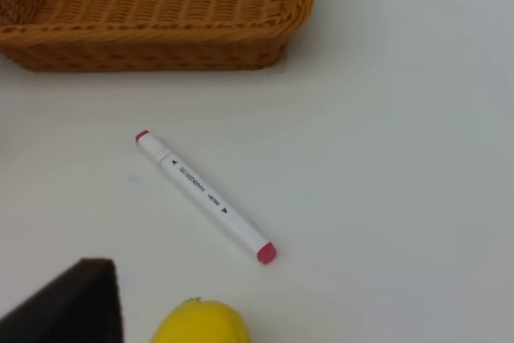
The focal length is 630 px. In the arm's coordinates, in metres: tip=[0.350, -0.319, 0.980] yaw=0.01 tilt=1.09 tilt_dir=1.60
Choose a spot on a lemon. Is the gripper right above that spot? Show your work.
Lemon: pixel (199, 342)
Spot straight below the gripper: below the image
Offset right in the image ≈ -0.076 m
Offset up in the image ≈ 0.074 m
Image right, in the arm's axes = (cos(yaw), sin(yaw)) = (cos(0.01), sin(0.01)) = (1.000, 0.010)
Image up, in the arm's axes = (-sin(yaw), cos(yaw)) = (-0.010, 1.000)
Move = offset right × image right + offset up × image up = -0.076 × (1.000, 0.010) + 0.074 × (-0.010, 1.000) = (-0.077, 0.073) m
Goal = tip + move = (0.350, -0.319) + (-0.077, 0.073) = (0.273, -0.246) m
Length of the move = √((-0.077)² + 0.073²) = 0.106 m
Lined up (within 0.02 m)? 0.106 ≥ 0.02, so no
